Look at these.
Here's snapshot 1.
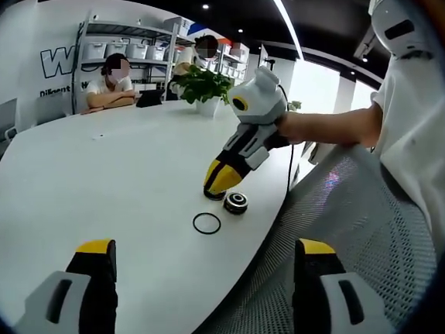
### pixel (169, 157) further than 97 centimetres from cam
nope

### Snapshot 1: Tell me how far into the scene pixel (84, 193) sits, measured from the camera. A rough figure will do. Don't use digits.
twenty-three centimetres

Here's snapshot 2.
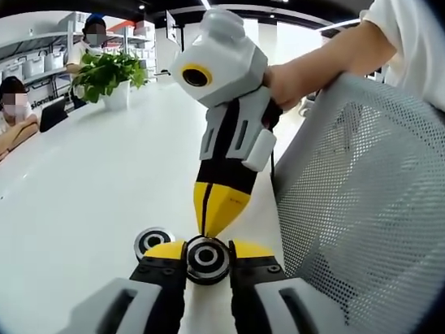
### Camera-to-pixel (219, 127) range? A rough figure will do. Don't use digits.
sixteen centimetres

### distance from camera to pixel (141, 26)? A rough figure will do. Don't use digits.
three hundred centimetres

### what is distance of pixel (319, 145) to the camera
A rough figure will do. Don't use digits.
twenty centimetres

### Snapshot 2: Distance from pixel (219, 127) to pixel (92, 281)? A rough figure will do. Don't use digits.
twenty-one centimetres

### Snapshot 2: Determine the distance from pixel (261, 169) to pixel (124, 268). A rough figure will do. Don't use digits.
sixteen centimetres

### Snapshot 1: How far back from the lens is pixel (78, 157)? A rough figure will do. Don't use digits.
thirty-two centimetres

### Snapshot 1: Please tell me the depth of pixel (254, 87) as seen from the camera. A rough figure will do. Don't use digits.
twenty-one centimetres

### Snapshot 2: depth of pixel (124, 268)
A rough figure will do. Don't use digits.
thirteen centimetres

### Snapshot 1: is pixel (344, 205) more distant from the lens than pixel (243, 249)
nope

